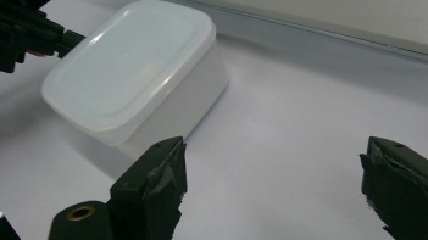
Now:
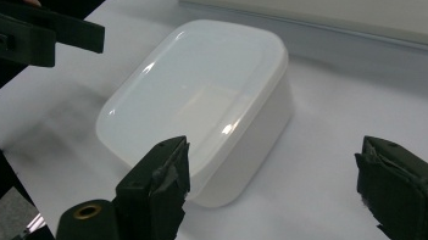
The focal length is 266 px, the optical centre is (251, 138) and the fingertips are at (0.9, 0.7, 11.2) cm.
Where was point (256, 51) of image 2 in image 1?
[188, 27]
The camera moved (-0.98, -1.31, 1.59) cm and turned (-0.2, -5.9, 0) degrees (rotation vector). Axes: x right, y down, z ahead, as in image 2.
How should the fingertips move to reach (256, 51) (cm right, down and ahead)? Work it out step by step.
Match in image 1: (188, 27)
Lens distortion: too large to triangulate
Depth ≈ 17.4 cm
Right of the camera = (x − centre x) × depth / focal length = (256 − 251) × 17.4 / 266 = 0.3 cm
Down from the camera = (y − centre y) × depth / focal length = (51 − 138) × 17.4 / 266 = -5.7 cm
From the fingertips = (right, down, depth) − fingertips = (0.3, -5.7, 17.4) − (0.9, 0.7, 11.2) = (-0.6, -6.4, 6.2) cm
Would closing now pinch that exact spot? no
